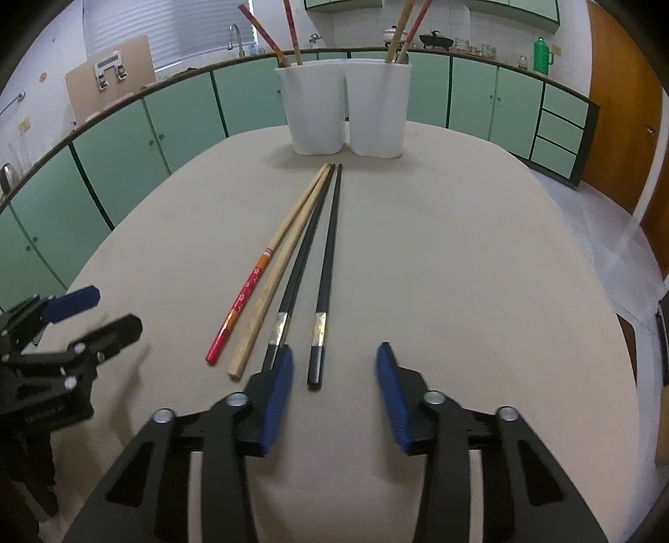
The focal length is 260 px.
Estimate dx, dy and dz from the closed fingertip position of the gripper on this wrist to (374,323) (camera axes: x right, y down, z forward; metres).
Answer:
(0.020, -0.016, 0.005)

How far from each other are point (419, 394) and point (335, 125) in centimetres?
29.0

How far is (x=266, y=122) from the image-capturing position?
1432 millimetres

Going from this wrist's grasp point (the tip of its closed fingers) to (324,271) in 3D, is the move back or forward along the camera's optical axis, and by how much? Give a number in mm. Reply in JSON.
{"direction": "forward", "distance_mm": 29}

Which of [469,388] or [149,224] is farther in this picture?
[149,224]

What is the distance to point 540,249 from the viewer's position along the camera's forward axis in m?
0.160

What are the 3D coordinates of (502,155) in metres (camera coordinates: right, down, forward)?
(0.253, -0.195, 0.289)

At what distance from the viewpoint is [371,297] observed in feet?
0.478

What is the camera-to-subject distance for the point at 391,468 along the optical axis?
86mm

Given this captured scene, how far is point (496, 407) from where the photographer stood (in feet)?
0.315

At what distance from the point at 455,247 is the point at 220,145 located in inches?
17.63

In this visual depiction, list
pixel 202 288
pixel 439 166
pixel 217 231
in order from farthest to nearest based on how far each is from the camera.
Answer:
pixel 439 166
pixel 217 231
pixel 202 288

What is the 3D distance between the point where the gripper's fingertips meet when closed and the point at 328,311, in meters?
0.025

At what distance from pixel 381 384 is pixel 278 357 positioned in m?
0.048

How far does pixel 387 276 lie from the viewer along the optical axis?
155 millimetres

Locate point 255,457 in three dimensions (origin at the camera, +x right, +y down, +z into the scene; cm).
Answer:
(-3.6, 7.8, 9.2)

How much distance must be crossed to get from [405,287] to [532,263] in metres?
0.109

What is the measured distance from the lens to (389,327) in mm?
132

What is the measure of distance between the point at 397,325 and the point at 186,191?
11.89 inches

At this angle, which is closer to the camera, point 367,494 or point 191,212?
point 367,494

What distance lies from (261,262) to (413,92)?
2.245 m

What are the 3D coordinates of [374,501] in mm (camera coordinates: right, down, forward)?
(17, 90, 77)

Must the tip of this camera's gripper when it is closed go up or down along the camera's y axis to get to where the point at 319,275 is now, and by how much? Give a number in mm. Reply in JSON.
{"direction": "up", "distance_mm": 42}

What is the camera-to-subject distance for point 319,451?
94 mm

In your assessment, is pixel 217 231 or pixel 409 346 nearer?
pixel 409 346

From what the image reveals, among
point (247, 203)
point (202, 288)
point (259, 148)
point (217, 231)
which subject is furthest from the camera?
point (259, 148)

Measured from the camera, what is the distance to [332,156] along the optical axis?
28.6 cm
